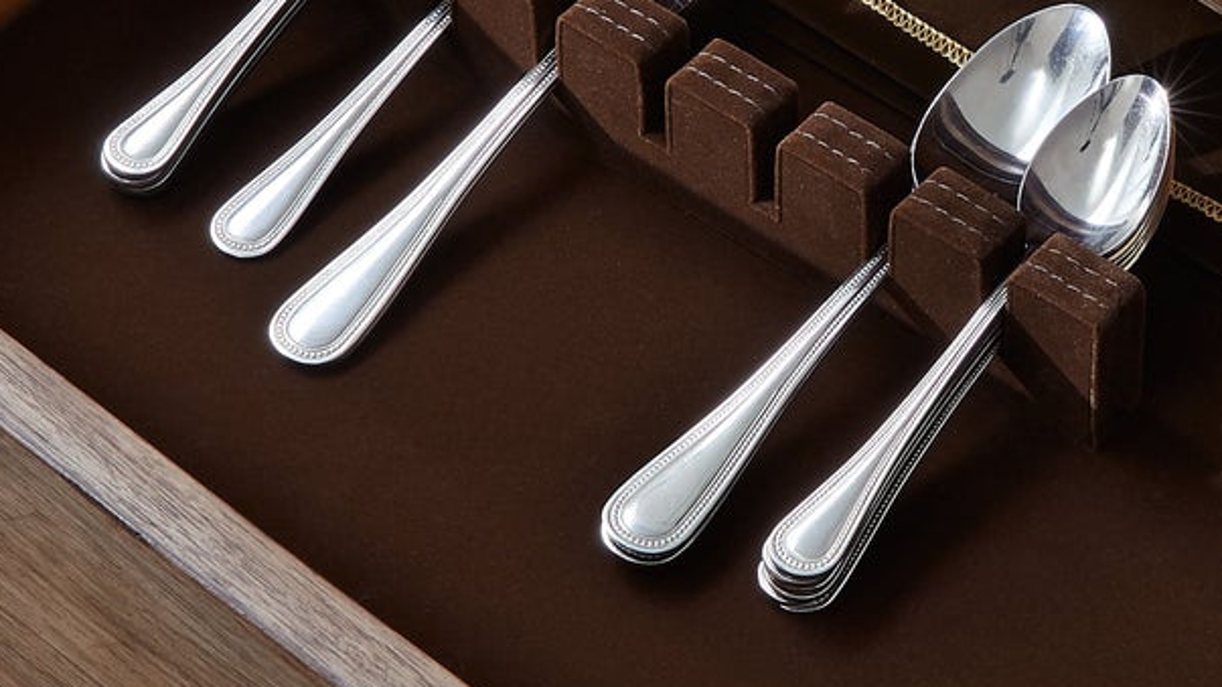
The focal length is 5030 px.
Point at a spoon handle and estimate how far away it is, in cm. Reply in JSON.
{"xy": [876, 475], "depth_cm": 121.5}
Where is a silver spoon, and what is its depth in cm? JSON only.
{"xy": [943, 142], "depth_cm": 126.0}
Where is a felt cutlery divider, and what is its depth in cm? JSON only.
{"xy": [708, 112], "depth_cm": 124.9}
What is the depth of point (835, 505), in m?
1.210
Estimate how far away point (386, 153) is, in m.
1.285
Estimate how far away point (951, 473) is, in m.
1.238
